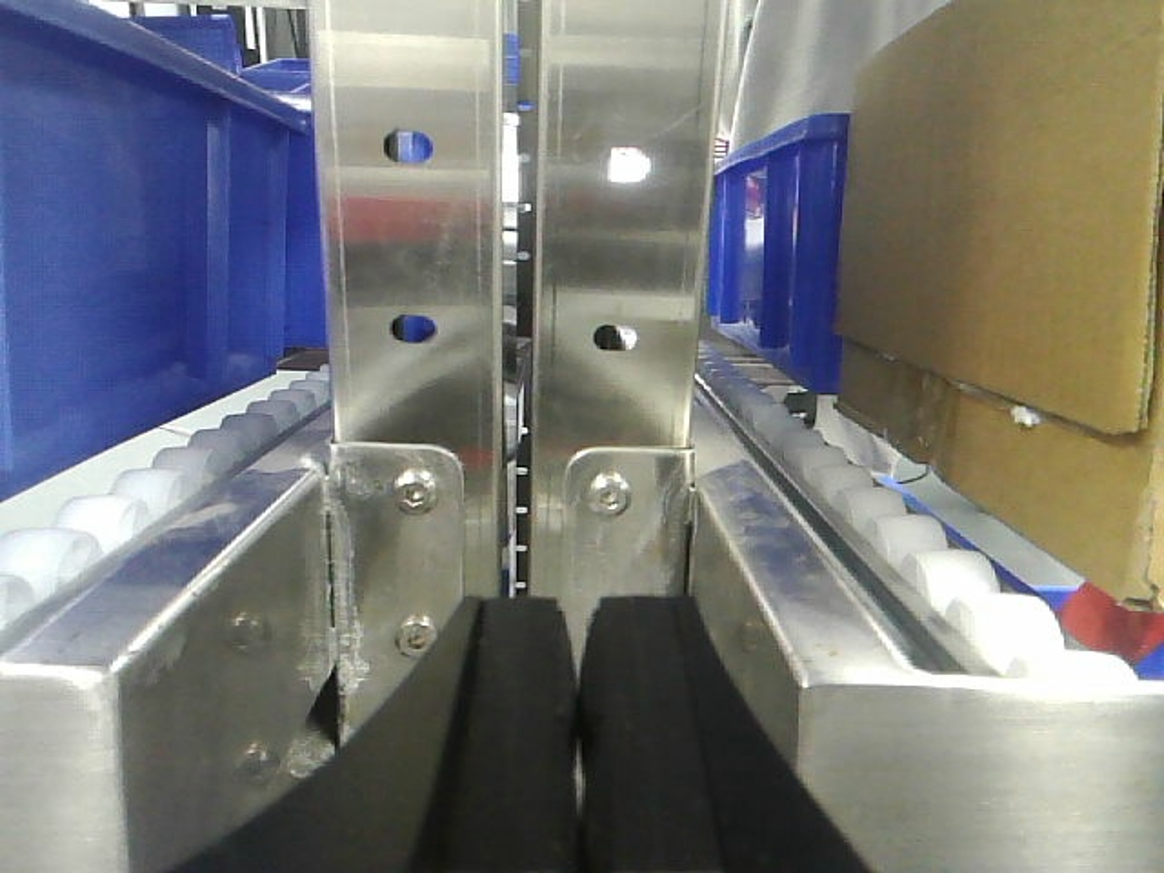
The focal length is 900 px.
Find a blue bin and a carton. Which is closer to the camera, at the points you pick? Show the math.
Blue bin: at (777, 186), depth ≈ 63.9 cm
Carton: at (1001, 313), depth ≈ 34.7 cm
Depths: 34.7 < 63.9
Closer: carton
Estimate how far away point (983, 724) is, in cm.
12.7
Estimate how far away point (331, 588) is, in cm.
26.4
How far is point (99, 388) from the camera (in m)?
0.366
